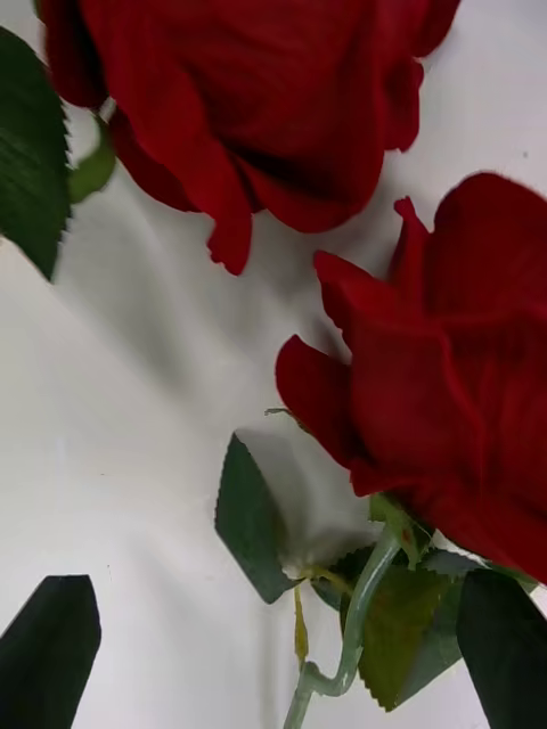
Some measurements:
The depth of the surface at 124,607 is 16.9 cm.
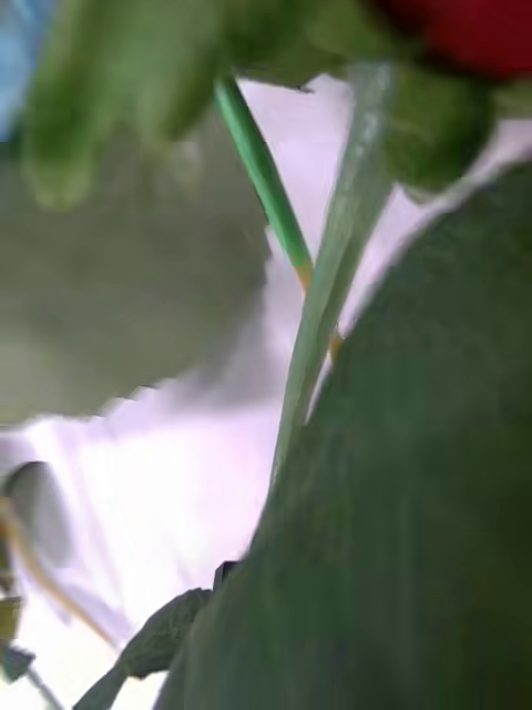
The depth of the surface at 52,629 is 26.6 cm.
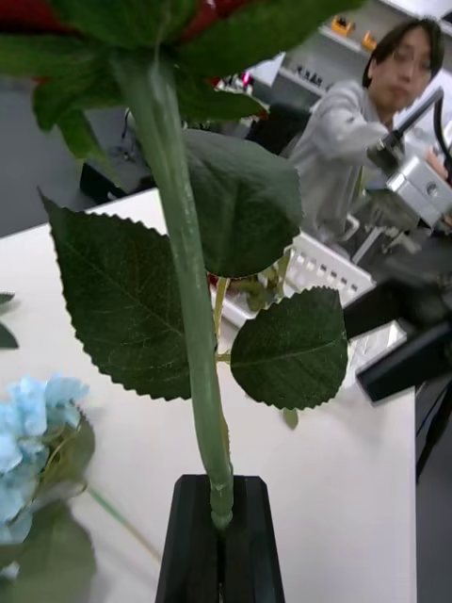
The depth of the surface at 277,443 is 49.3 cm.
